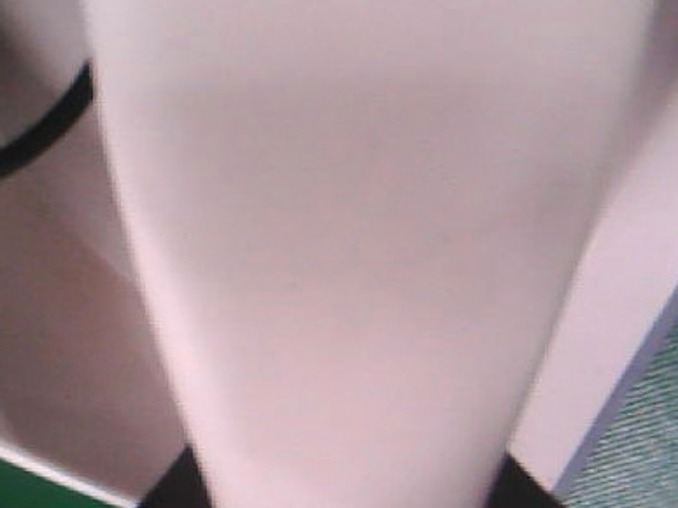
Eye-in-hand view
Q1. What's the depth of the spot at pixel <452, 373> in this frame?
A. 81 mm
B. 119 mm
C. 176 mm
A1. A.

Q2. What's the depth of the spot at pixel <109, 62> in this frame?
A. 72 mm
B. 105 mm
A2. A.

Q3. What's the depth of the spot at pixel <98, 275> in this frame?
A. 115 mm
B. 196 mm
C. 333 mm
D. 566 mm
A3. B.

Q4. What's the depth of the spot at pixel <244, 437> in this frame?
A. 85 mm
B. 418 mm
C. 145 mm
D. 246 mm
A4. A.

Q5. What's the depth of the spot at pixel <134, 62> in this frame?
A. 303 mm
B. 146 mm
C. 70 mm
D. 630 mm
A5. C.

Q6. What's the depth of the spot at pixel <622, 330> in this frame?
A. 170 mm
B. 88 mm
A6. A.

